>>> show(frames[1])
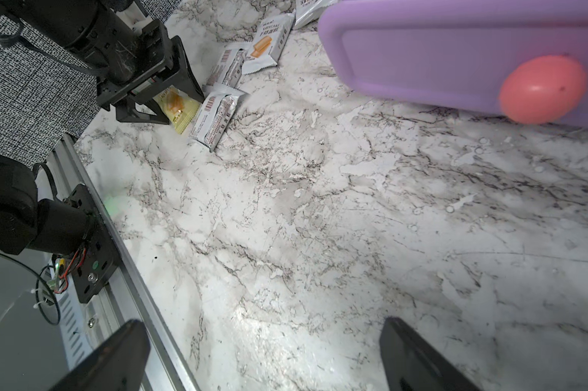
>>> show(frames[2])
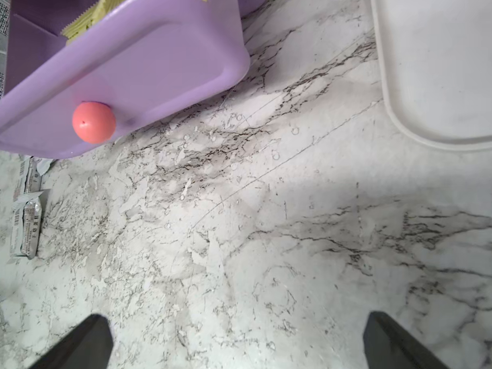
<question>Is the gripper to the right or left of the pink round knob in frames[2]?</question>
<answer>right</answer>
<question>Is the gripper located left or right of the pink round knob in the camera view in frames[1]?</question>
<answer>left</answer>
